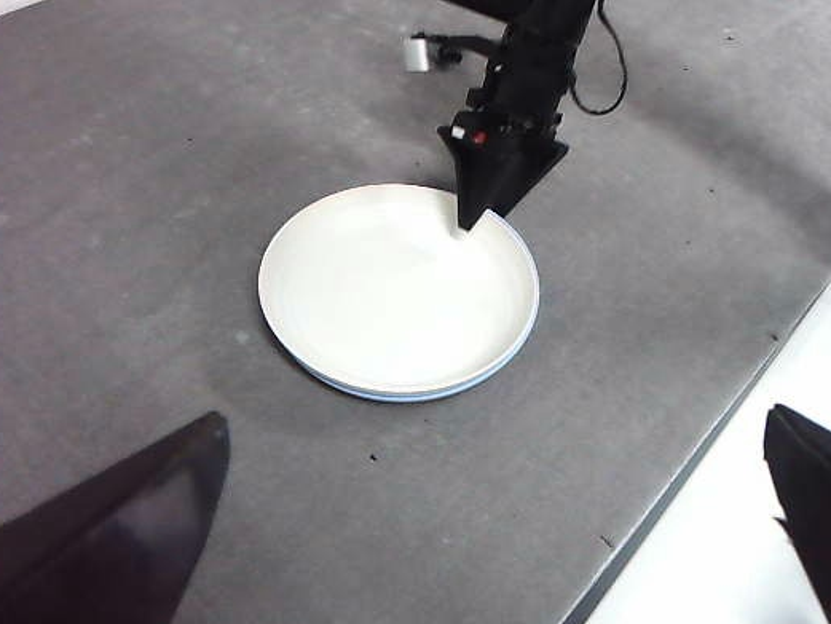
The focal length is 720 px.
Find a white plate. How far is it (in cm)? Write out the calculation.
Position in the image: (397, 305)
Endpoints: (259, 293), (538, 293)
Apparent size = 538 - 259 = 279 px
Real size ~ 20.7 cm
Distance = focal length * real size / apparent size = 720 * 20.7 / 279 = 53.4 cm
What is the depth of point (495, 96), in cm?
54.0
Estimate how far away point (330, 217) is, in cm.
58.9
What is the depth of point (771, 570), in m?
0.46
